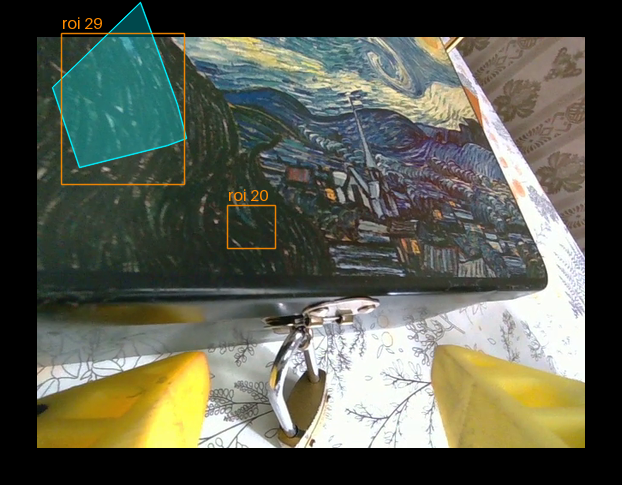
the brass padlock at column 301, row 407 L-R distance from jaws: 7 mm left
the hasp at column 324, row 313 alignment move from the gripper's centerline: 1 mm right, 20 mm up
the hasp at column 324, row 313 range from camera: 84 mm
